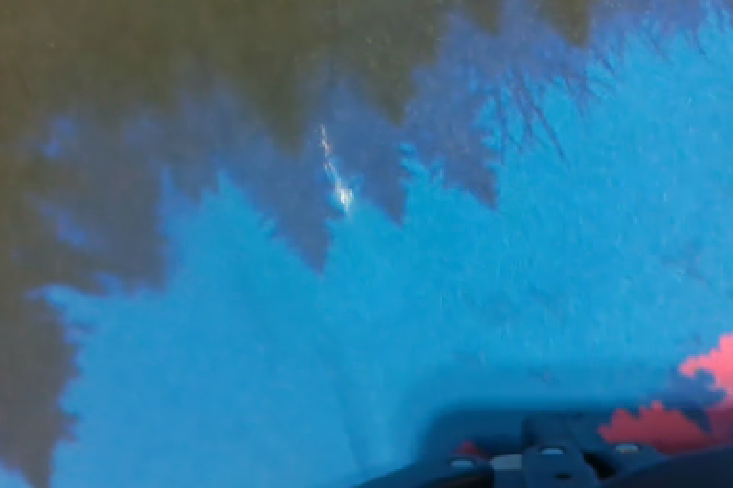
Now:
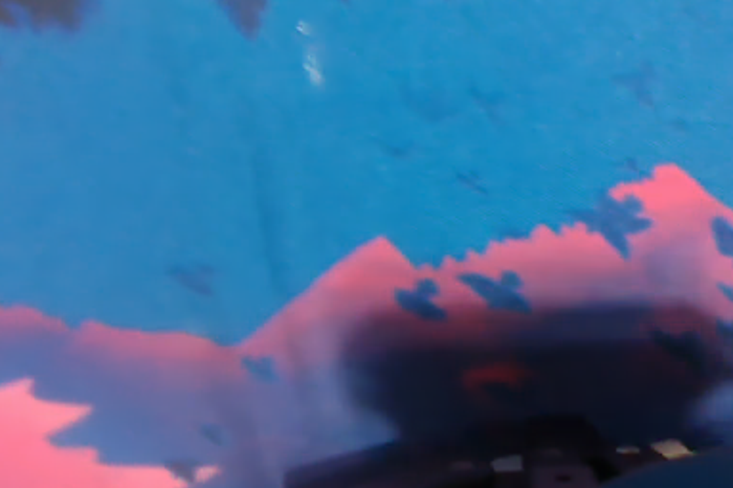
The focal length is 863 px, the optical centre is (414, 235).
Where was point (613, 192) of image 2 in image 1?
[683, 368]
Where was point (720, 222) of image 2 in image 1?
out of view
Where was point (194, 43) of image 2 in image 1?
[269, 285]
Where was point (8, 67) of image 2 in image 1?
[105, 332]
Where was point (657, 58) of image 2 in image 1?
[700, 236]
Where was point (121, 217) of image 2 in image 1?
[219, 457]
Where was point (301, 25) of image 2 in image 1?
[364, 255]
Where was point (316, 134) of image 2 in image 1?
[391, 353]
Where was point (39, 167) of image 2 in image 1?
[140, 420]
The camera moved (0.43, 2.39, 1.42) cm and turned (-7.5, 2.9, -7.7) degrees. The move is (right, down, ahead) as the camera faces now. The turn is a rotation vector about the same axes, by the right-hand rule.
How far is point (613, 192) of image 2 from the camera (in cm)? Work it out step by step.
Same point in image 1: (683, 368)
Lens distortion: small
With the camera's turn undone = (683, 368) rotated by (7.5, -2.9, 7.7) degrees = (620, 284)
Parallax in y = 284 − 192 = 92 px
Pixels from centre = 284 − 235 = 49 px
Depth = (focal length × move down − pixels from centre × move ahead) ÷ parallax = (863 × 2.39 − 49 × 1.42) ÷ 92 = (2062.57 − 69.58) ÷ 92 = 1992.99 ÷ 92 = 21.7 cm
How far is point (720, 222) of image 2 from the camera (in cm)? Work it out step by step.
Same point in image 1: out of view, so can't triangulate
Depth ≈ 22.4 cm
